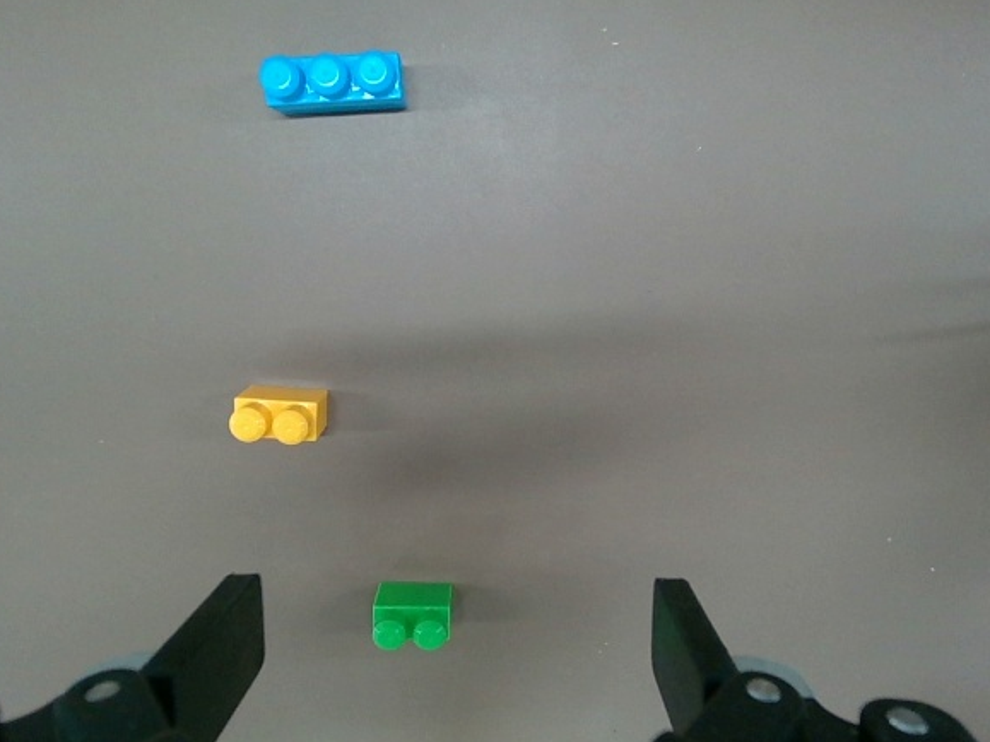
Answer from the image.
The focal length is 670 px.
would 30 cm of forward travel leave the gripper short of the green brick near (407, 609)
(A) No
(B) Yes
B

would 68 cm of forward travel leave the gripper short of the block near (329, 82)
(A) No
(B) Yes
A

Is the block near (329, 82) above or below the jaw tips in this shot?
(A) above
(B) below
A

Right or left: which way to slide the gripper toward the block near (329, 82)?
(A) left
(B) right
A

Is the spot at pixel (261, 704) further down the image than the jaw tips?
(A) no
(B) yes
B

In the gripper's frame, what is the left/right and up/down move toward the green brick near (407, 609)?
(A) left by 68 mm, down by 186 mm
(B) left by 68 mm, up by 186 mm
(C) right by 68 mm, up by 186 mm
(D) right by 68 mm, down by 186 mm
A

